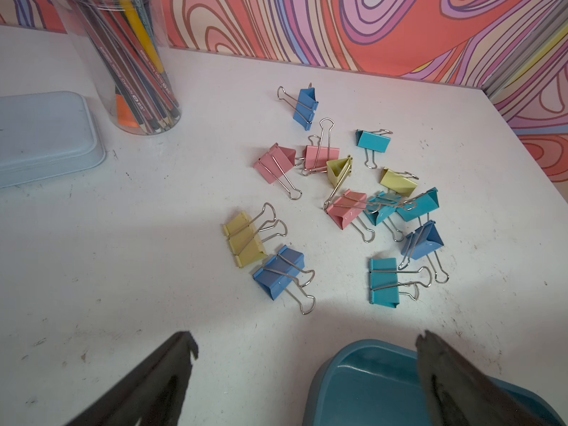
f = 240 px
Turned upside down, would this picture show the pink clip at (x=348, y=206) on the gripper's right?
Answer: No.
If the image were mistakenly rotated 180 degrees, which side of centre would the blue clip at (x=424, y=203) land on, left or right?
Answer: Left.
